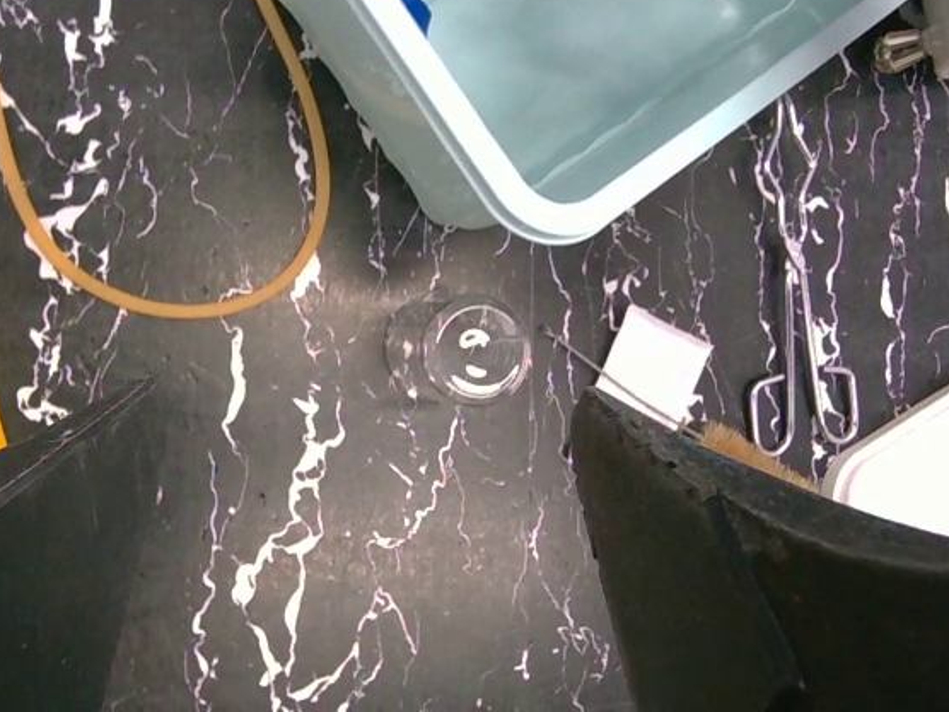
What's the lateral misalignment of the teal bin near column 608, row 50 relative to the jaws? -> Should be 13.7 cm right.
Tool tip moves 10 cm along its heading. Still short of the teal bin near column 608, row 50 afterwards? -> yes
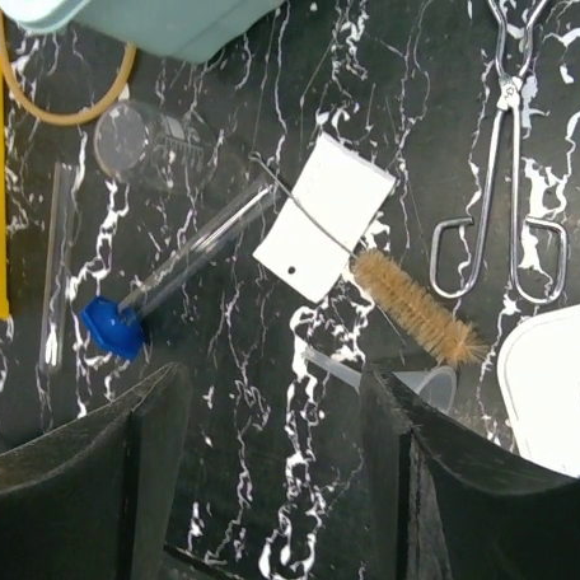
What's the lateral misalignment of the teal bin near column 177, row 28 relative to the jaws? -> Should be 6.4 cm left.
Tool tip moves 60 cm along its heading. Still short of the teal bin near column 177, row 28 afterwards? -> no
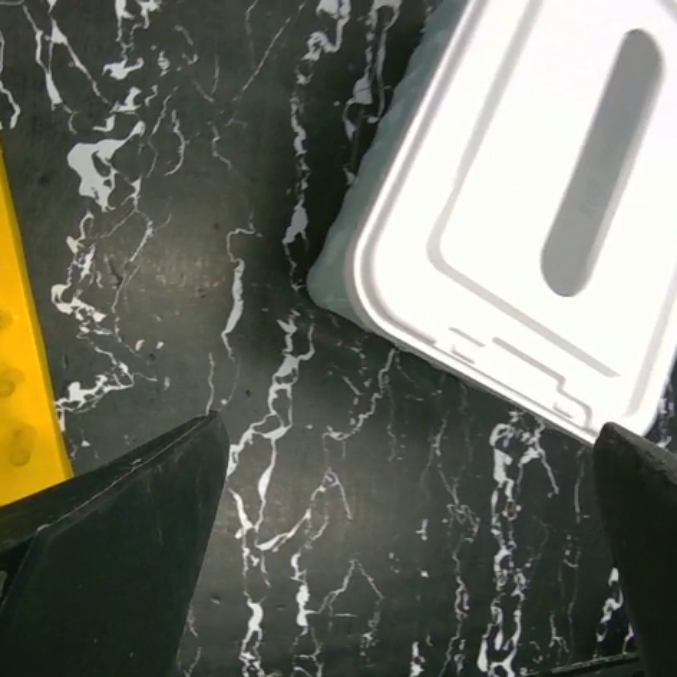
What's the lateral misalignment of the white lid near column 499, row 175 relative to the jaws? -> Should be 4.4 cm right.
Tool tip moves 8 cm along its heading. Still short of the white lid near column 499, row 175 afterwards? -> yes
